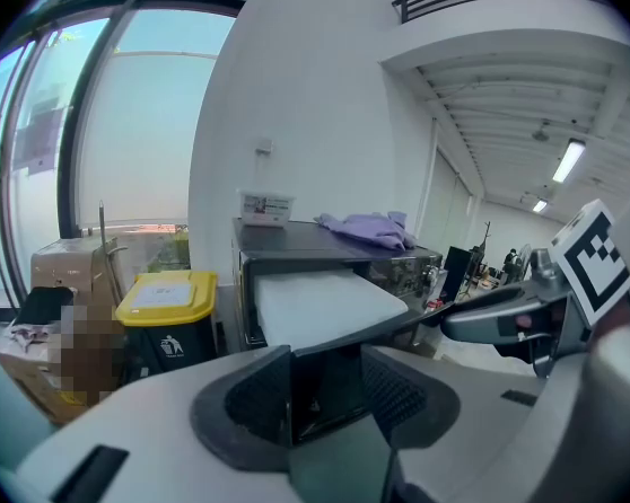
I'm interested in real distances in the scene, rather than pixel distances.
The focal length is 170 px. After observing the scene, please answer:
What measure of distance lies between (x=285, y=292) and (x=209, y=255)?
0.892 metres

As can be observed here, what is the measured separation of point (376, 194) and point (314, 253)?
1347 mm

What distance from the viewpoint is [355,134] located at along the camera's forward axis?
112.2 cm

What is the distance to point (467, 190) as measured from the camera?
11.081 ft

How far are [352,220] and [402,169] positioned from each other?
1.475m

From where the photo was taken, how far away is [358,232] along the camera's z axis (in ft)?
1.399

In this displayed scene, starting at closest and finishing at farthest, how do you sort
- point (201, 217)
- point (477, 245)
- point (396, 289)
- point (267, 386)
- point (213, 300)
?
1. point (267, 386)
2. point (396, 289)
3. point (213, 300)
4. point (201, 217)
5. point (477, 245)

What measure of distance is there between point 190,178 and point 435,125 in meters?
2.660

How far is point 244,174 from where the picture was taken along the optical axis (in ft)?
2.795

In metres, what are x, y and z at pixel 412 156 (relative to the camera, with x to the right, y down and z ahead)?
(1.038, -1.052, 1.562)

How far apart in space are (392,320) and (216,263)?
977mm

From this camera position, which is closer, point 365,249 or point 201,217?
point 365,249

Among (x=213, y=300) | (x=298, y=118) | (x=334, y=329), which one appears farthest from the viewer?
(x=298, y=118)

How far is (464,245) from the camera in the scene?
12.958ft

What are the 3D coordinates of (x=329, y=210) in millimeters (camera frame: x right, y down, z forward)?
(99, -294, 1190)

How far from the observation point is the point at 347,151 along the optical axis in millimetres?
1132

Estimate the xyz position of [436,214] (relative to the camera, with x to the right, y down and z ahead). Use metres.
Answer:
(2.093, -0.670, 2.542)

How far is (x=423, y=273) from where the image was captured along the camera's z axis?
0.403 m

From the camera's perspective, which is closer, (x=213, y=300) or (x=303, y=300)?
(x=303, y=300)

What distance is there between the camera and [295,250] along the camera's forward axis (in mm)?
267

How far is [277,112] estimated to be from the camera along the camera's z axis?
0.822 meters

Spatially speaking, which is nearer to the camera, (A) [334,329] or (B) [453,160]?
(A) [334,329]

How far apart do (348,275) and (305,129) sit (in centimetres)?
104.7
